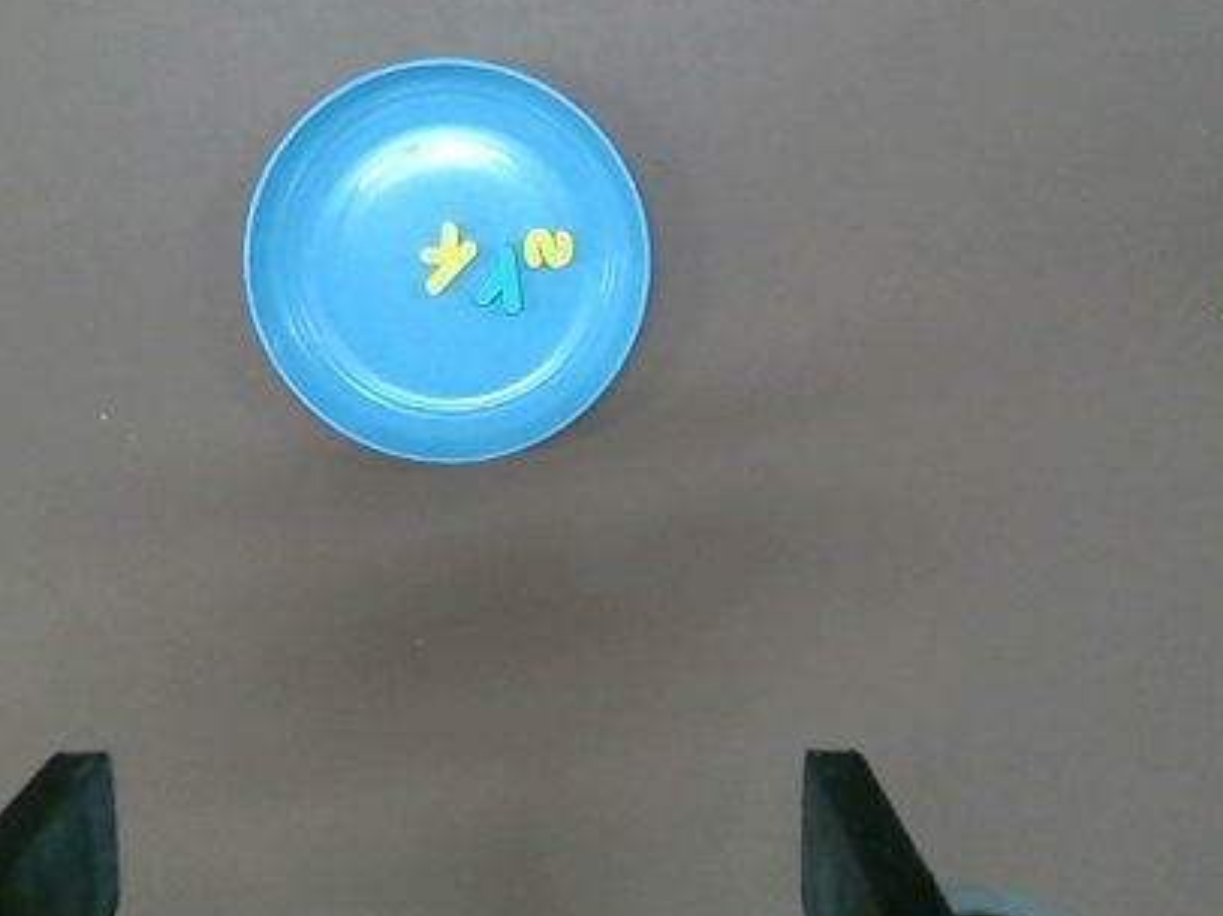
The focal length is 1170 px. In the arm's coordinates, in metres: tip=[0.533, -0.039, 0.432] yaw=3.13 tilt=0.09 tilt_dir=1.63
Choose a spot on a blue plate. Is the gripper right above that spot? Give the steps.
Blue plate: at (450, 224)
Spot straight below the gripper: (510, 306)
Error right in the image ~ -0.028 m
Error up in the image ~ 0.042 m
Image right, in the arm's axes = (cos(yaw), sin(yaw)) = (cos(3.13), sin(3.13)) = (-1.000, 0.012)
Image up, in the arm's axes = (-sin(yaw), cos(yaw)) = (-0.012, -1.000)
Move = error right * image right + error up * image up = -0.028 * (-1.000, 0.012) + 0.042 * (-0.012, -1.000) = (0.027, -0.042) m
Goal = tip + move = (0.533, -0.039) + (0.027, -0.042) = (0.560, -0.081) m
Distance to move = sqrt(0.027**2 + (-0.042)**2) = 0.050 m
Lined up (within 0.02 m)? 0.050 >= 0.02, so no
